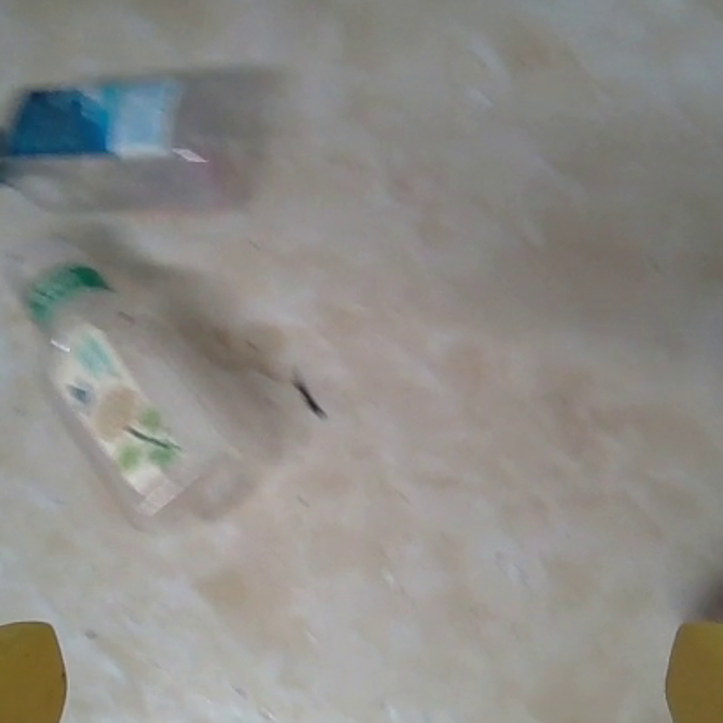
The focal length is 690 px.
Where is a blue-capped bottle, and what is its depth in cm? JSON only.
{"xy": [171, 138], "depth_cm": 31.2}
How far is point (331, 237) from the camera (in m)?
0.34
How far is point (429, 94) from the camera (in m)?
0.34
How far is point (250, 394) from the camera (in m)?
0.33
